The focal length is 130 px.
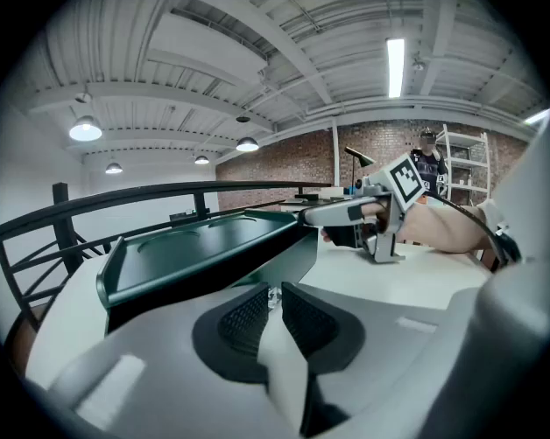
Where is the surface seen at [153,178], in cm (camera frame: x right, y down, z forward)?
(-436.4, -145.5, 364.0)

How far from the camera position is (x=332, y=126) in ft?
8.711

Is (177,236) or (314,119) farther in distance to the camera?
(314,119)

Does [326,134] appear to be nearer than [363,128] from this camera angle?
No

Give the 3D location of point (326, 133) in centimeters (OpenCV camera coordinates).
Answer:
(129.9, -218.3, 286.4)

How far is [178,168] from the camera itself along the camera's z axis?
13.999 feet

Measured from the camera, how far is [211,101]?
80.62 inches

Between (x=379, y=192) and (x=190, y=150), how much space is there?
6.241 metres

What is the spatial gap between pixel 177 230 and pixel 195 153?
236.56 inches

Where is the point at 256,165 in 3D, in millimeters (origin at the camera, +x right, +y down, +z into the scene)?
(-647, -1856, 4320)

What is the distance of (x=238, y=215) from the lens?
27.7cm

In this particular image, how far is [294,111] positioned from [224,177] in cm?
383.3

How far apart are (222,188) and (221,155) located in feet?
17.650

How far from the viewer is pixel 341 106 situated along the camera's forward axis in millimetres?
2095

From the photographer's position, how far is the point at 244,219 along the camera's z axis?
0.248m

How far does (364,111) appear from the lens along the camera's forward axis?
7.128 ft

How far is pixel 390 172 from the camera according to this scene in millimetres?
146

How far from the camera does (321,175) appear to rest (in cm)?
319.6

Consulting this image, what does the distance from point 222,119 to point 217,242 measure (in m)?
4.205

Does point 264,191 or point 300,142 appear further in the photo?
point 264,191

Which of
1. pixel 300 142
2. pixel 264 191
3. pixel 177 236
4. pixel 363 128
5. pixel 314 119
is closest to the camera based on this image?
pixel 177 236

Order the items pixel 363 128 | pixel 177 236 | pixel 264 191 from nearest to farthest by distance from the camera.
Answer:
pixel 177 236
pixel 363 128
pixel 264 191

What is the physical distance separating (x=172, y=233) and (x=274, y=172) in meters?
4.086
